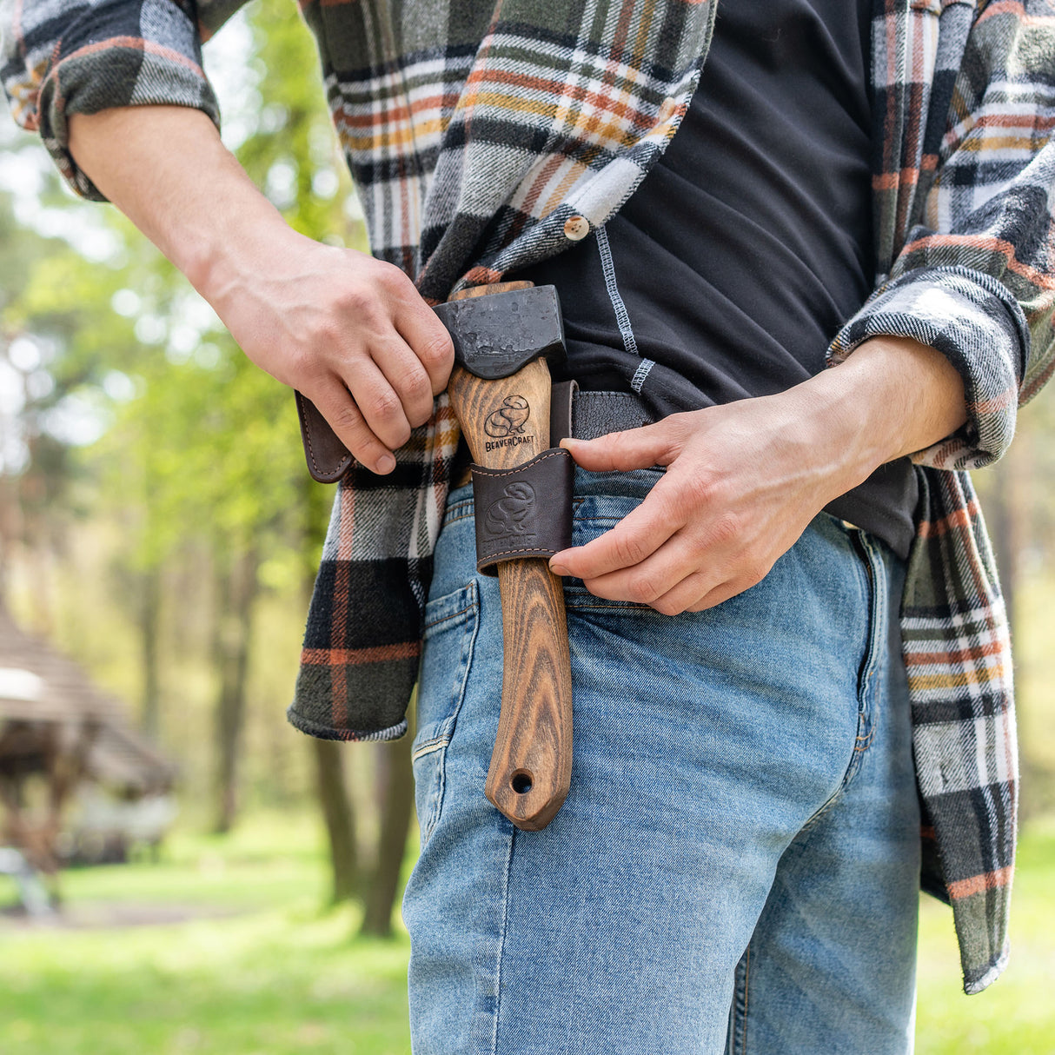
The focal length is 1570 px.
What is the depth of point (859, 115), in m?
0.972
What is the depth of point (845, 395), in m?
0.813
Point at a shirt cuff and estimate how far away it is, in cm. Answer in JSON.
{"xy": [963, 341], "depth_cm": 82.4}
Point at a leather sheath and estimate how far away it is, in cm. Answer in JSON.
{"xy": [523, 509], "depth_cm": 80.5}
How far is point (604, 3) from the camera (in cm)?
87.6
